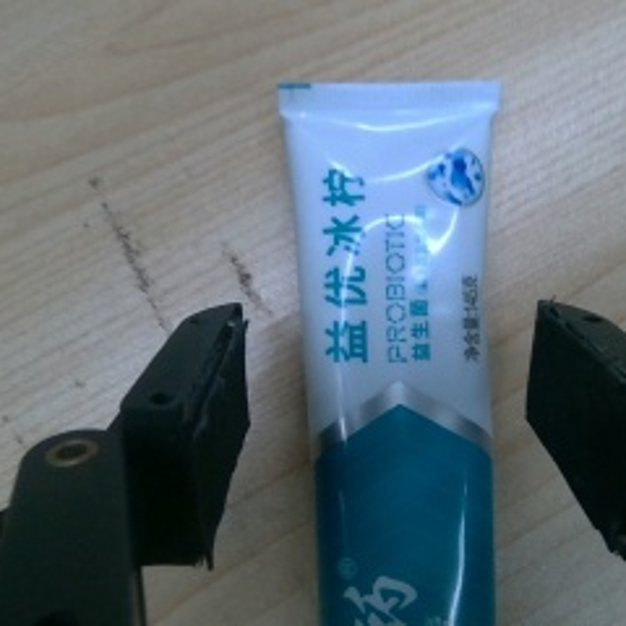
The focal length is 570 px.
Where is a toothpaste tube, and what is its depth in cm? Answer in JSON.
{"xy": [405, 379], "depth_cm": 10.6}
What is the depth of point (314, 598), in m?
0.123
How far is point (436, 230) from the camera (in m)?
0.109
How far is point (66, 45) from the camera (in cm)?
13.2
